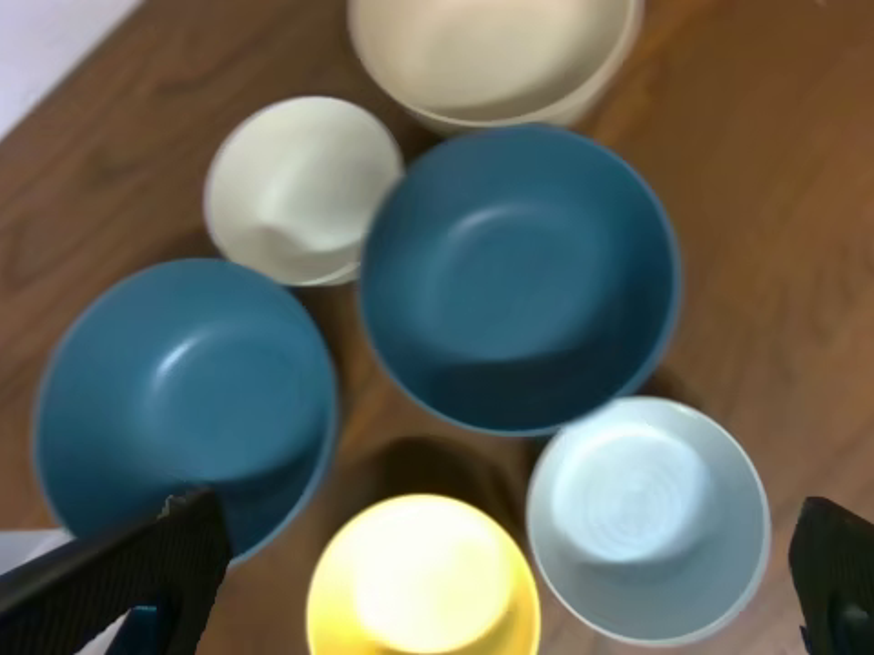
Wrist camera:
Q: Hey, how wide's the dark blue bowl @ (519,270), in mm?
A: 169 mm
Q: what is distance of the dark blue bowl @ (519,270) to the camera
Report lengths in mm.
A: 372 mm
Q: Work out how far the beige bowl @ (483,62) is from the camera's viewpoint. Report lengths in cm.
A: 40.4 cm
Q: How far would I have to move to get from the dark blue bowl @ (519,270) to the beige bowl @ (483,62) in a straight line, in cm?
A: 15.1 cm
